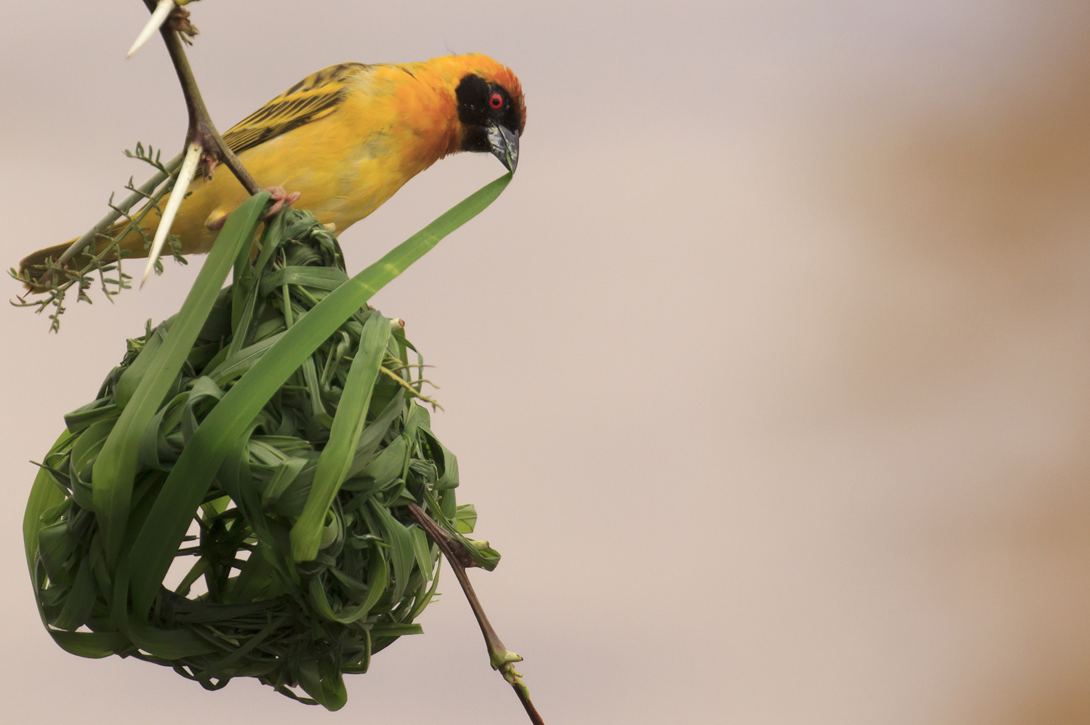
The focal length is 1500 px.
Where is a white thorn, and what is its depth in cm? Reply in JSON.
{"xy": [172, 205], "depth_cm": 34.1}
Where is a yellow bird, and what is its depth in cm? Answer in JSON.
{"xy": [347, 141], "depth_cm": 41.8}
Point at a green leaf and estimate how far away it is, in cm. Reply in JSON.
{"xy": [261, 389], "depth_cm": 34.2}
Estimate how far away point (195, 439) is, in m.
0.340
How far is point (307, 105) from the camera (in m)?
0.424
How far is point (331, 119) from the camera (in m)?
0.421
